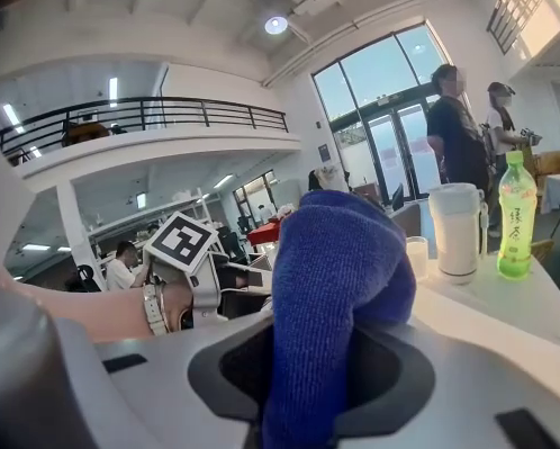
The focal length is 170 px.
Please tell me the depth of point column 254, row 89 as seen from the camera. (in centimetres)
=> About 432.4 cm.
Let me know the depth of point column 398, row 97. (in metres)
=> I'd say 2.805 m.
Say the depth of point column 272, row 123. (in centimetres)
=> About 453.2 cm from the camera.
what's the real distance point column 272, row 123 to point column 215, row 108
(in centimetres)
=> About 170.7 cm.
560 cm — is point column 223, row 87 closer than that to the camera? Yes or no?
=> yes
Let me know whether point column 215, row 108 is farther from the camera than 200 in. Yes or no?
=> no
